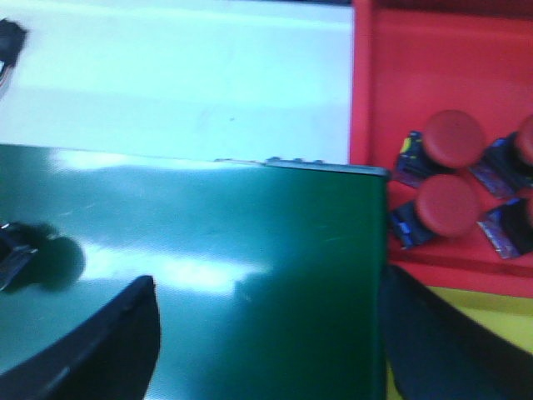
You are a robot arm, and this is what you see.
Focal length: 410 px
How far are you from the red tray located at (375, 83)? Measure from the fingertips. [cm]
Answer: About 27.5 cm.
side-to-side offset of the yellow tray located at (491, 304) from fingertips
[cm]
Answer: About 15.6 cm right.
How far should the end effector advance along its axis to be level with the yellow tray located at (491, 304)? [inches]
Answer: That'd be 5.8 in.
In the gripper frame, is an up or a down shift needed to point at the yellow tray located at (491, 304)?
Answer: Shift down.
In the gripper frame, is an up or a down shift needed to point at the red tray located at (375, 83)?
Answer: Move the gripper up.
